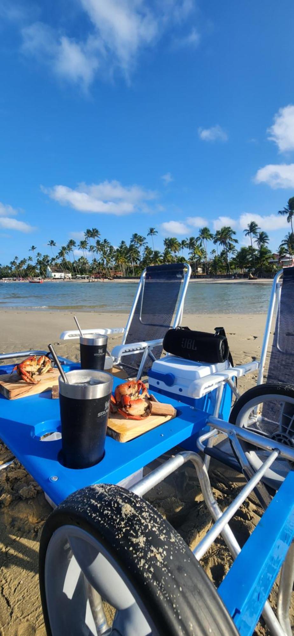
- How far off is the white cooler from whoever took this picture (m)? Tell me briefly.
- Maybe 1.56 m.
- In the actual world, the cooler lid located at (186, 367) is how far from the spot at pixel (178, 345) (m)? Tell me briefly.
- About 0.21 m apart.
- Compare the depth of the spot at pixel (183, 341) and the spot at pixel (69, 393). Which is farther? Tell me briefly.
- The spot at pixel (183, 341) lies farther out.
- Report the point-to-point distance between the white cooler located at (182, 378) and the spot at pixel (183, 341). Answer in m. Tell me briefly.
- Approximately 0.25 m.
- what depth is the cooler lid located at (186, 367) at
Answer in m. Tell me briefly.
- The depth is 1.59 m.
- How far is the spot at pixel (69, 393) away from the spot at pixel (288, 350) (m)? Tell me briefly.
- It's about 1.54 m.
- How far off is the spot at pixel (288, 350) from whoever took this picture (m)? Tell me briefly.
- 2.05 m.
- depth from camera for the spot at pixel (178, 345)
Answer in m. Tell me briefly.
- 1.77 m or so.
